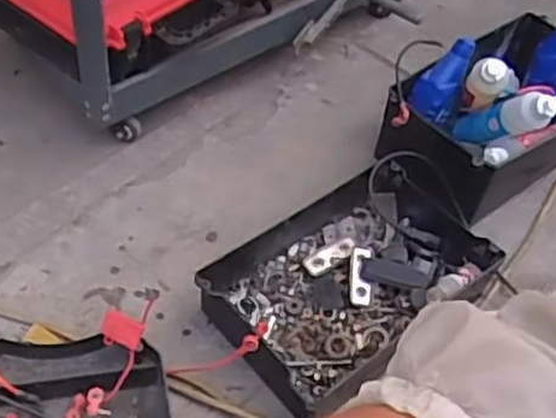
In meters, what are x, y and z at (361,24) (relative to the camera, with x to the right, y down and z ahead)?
(0.146, -0.324, 1.302)

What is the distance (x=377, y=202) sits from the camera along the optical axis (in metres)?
1.020

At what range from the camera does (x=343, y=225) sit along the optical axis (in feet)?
3.275

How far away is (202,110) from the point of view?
3.798 ft

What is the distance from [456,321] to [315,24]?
90.1 centimetres

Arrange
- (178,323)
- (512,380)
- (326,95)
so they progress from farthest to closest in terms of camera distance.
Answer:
(326,95) > (178,323) > (512,380)

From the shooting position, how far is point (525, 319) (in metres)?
0.315

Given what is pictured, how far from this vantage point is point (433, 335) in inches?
11.29

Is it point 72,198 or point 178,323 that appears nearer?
point 178,323

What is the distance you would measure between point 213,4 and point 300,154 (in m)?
0.259

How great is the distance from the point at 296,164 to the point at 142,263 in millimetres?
289

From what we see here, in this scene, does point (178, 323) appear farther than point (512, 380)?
Yes

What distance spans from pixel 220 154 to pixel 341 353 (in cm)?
36.9

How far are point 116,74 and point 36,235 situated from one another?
0.817 ft

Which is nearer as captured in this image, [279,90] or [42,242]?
[42,242]

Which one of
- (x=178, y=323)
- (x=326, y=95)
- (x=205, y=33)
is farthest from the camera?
(x=326, y=95)

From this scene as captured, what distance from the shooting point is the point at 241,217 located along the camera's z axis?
1038mm

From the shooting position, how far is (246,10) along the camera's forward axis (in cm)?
111.7

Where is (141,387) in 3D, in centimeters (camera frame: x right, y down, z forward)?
(-16.4, 21.4, 86.9)

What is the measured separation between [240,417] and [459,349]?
24.07 inches

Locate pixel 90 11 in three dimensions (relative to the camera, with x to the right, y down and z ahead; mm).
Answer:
(-234, -247, 903)

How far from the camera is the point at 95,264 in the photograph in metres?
0.972

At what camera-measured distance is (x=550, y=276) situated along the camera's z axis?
3.324ft
